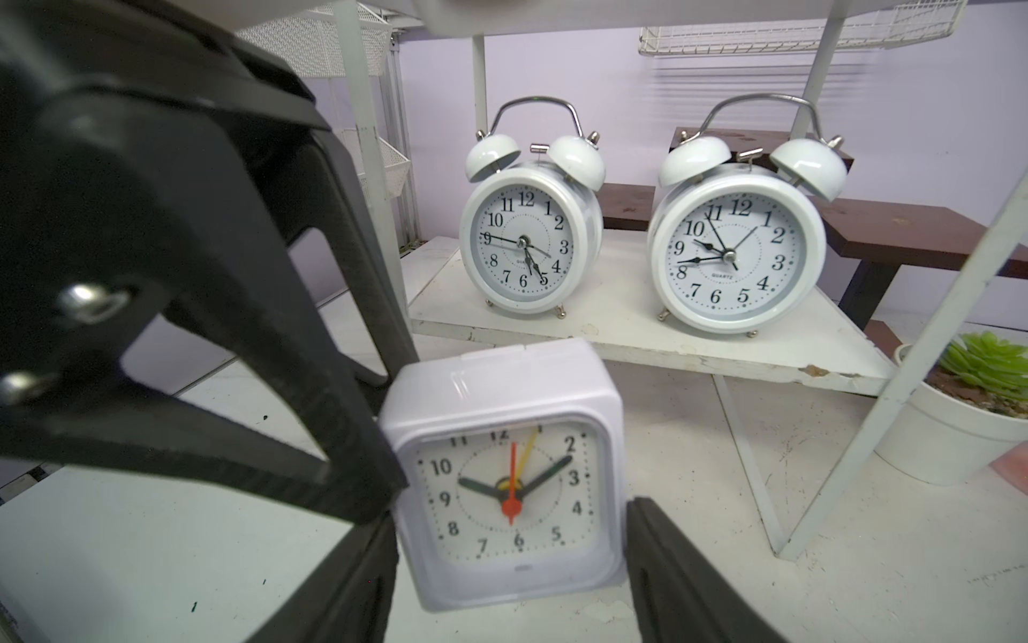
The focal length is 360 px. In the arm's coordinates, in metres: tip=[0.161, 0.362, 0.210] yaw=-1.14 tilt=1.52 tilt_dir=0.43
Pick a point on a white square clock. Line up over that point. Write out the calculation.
White square clock: at (487, 418)
Going straight down, the gripper lands at: (510, 519)
Error right in the image ≈ -0.003 m
Error up in the image ≈ 0.000 m
Image right, in the arm's axes = (cos(yaw), sin(yaw)) = (cos(-1.14), sin(-1.14)) = (0.418, -0.909)
Image up, in the arm's axes = (-sin(yaw), cos(yaw)) = (0.909, 0.418)
Move = error right × image right + error up × image up = -0.003 × (0.418, -0.909) + 0.000 × (0.909, 0.418) = (-0.001, 0.003) m
Goal = tip + move = (0.161, 0.362) + (-0.001, 0.003) = (0.160, 0.365) m
Distance to move = √((-0.001)² + 0.003²) = 0.003 m
Lined up before the move (within 0.02 m)? 0.003 < 0.02, so yes
